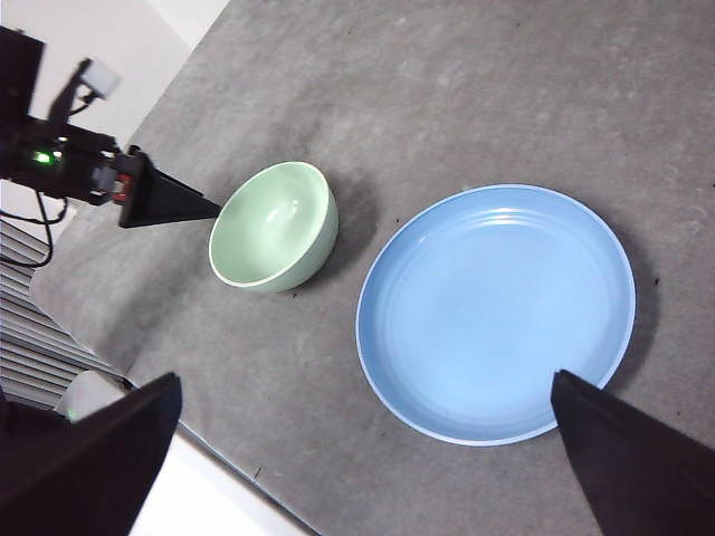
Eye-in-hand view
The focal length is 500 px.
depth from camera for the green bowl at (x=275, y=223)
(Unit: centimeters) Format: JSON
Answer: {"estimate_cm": 53.7}
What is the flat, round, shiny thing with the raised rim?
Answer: A blue plate.
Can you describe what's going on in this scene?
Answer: A blue plate and a pale green bowl, both empty, sit on a mottled grey surface. Dark gripper fingers frame the bottom of the view, and another black robotic gripper with cables reaches in from the left, with its tip right by the bowl.
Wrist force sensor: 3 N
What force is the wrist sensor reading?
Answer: 3 N.
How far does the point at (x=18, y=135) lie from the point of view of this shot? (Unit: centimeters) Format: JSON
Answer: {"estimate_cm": 39.1}
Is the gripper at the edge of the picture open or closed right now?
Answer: It's open.
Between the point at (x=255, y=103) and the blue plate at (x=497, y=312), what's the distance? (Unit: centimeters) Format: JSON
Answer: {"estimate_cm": 46.7}
